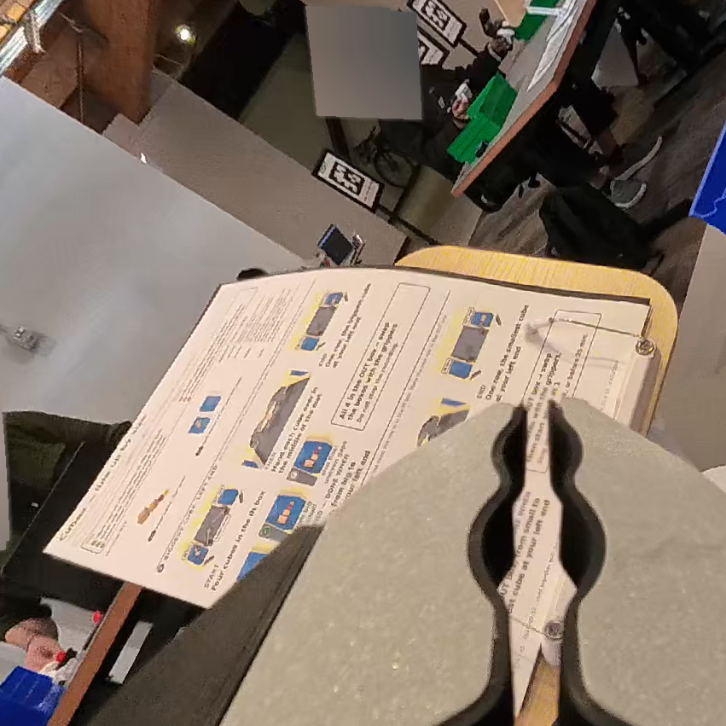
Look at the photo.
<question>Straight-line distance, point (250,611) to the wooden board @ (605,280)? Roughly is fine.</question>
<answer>About 452 mm.</answer>
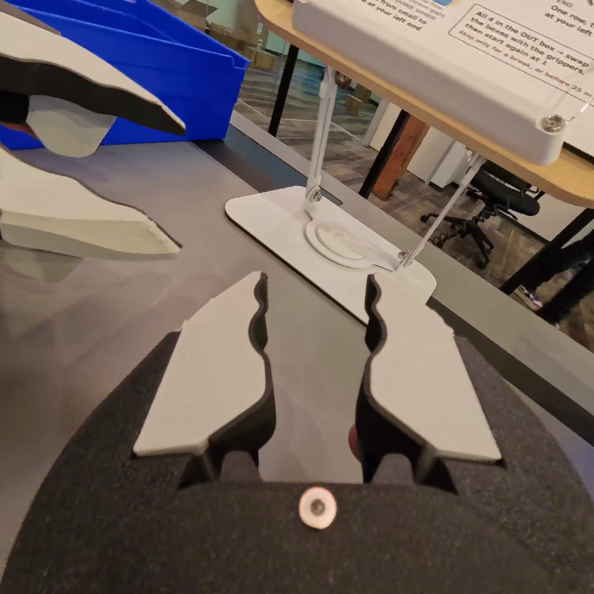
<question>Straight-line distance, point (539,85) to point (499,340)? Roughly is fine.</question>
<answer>About 239 mm.</answer>
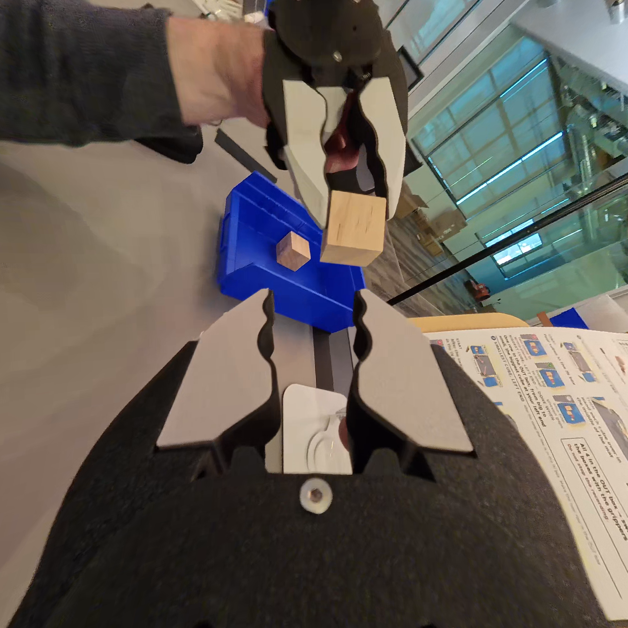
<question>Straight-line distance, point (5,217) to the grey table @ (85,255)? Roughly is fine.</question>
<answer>About 69 mm.</answer>
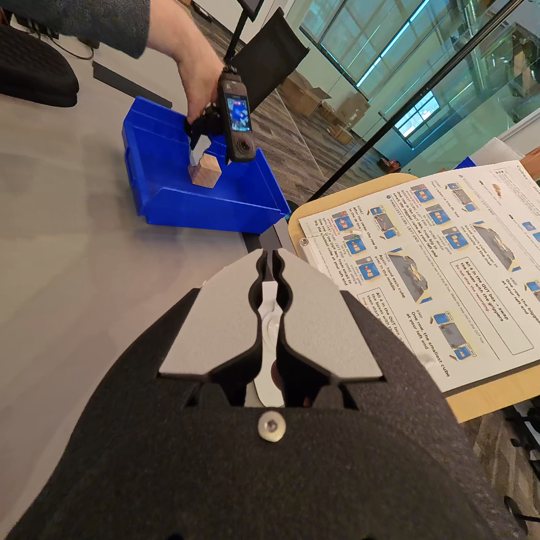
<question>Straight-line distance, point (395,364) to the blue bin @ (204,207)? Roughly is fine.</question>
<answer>About 393 mm.</answer>
